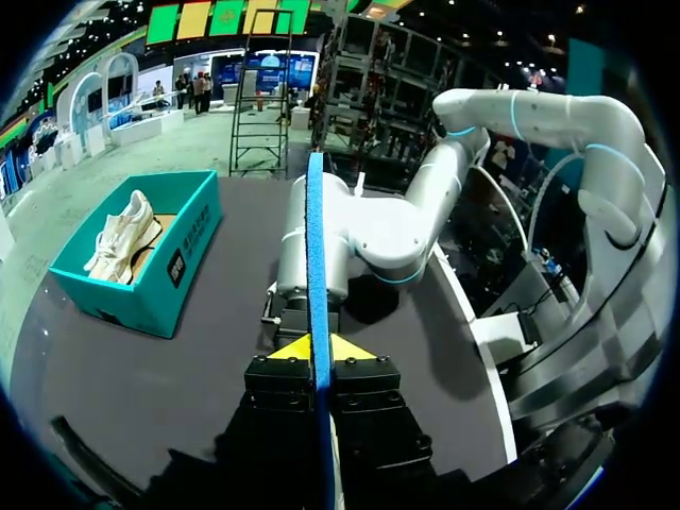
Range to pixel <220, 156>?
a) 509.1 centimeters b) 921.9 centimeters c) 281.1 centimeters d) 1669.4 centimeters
c)
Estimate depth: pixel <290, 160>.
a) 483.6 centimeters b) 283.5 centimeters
b)
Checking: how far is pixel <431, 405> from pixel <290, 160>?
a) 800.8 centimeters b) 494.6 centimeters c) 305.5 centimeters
c)
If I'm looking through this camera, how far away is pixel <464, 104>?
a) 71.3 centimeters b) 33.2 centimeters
b)
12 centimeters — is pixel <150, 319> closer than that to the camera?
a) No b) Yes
a)
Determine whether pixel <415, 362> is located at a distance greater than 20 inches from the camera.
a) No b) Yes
a)
